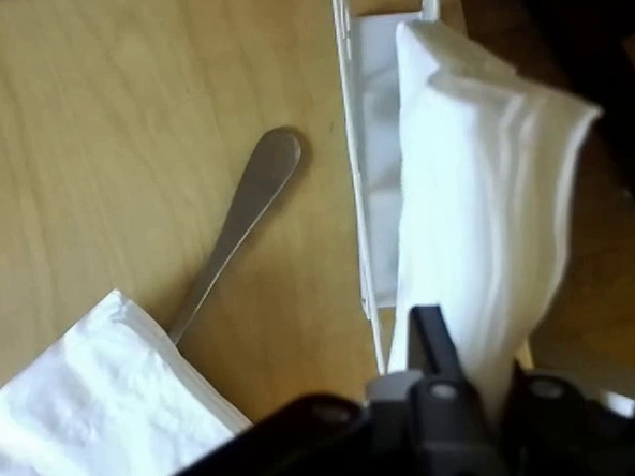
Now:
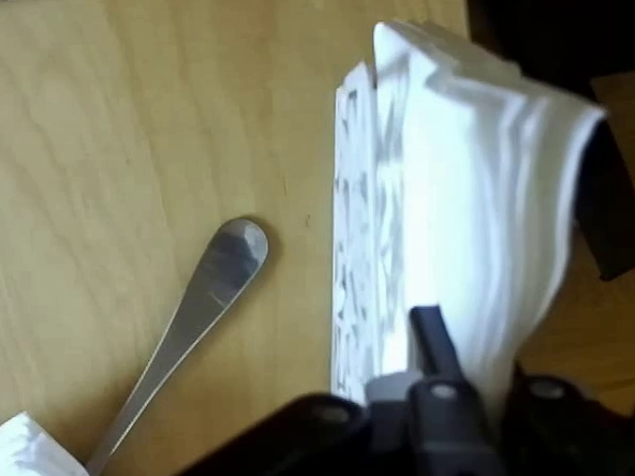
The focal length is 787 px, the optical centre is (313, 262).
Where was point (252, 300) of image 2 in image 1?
[291, 197]
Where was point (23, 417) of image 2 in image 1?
[115, 292]
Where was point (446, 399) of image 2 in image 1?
on the gripper
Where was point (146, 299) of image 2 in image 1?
[207, 200]
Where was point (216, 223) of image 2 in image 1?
[258, 134]
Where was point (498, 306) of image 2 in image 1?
moved
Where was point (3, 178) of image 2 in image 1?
[94, 110]
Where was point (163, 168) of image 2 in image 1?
[215, 93]
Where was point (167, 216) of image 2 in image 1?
[220, 131]
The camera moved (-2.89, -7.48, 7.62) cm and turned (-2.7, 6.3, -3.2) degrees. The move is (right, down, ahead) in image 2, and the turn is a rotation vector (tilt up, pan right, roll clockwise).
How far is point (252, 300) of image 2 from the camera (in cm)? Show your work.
Match in image 1: (291, 197)
Lens distortion: small
Corrected for the turn = (291, 197) rotated by (2.7, -6.3, 3.2) degrees = (208, 155)
Disparity in y = 155 - 300 = -145 px
Pixels from centre = 155 - 262 = -107 px
Depth = (focal length * move down - pixels from centre * move ahead) / disparity = (787 * (-7.48) - (-107) * 7.62) / (-145) = (-5886.76 - (-815.34)) / (-145) = -5071.42 / (-145) = 35.0 cm
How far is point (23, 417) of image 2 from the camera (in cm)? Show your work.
Match in image 1: (115, 292)
Lens distortion: small
Corrected for the turn = (115, 292) rotated by (2.7, -6.3, 3.2) degrees = (20, 241)
Disparity in y = 241 - 417 = -176 px
Pixels from centre = 241 - 262 = -21 px
Depth = (focal length * move down - pixels from centre * move ahead) / disparity = (787 * (-7.48) - (-21) * 7.62) / (-176) = (-5886.76 - (-160.02)) / (-176) = -5726.74 / (-176) = 32.5 cm
